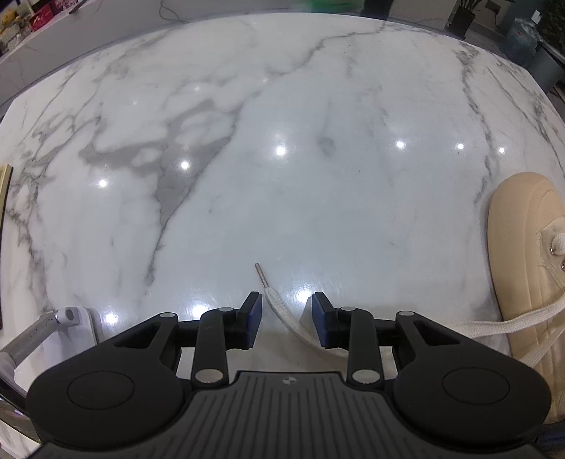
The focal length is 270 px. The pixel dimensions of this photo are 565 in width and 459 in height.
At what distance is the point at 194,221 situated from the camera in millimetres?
186

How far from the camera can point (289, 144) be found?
0.694ft

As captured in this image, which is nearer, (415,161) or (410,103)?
(415,161)

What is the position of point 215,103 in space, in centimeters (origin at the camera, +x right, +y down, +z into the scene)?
(-6.3, -11.8, 22.6)

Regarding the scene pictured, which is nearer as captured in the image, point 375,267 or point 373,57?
point 375,267

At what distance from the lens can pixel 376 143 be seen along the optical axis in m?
0.216

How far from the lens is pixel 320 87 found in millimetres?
239

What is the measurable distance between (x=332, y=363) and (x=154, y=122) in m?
0.251

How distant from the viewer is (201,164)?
0.663 feet

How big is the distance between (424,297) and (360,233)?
0.069 meters

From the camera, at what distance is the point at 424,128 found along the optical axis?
229 millimetres

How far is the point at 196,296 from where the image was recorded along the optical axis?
0.168m

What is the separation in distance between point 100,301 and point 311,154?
0.662 feet

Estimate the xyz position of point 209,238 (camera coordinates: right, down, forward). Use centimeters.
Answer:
(-5.1, 0.6, 18.2)

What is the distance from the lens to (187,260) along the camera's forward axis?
0.176m

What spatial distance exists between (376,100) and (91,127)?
0.992 ft

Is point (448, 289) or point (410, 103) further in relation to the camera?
point (410, 103)
